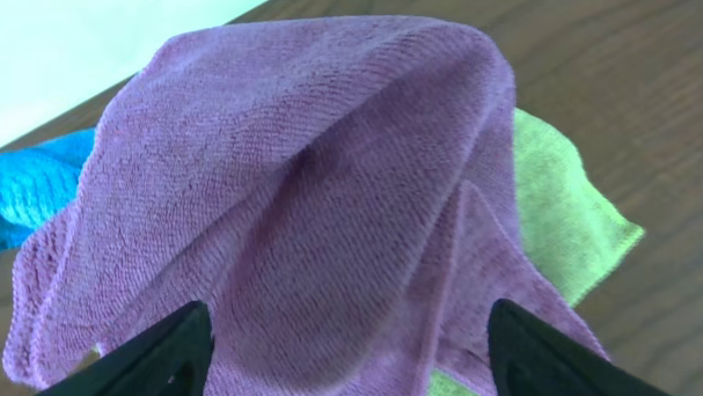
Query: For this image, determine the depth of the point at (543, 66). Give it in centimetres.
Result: As far as I can tell, the point at (543, 66) is 21.2 centimeters from the camera.
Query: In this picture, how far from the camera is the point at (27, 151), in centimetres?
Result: The point at (27, 151) appears at a camera distance of 18.8 centimeters.
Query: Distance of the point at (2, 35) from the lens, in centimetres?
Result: The camera is separated from the point at (2, 35) by 24.2 centimeters.
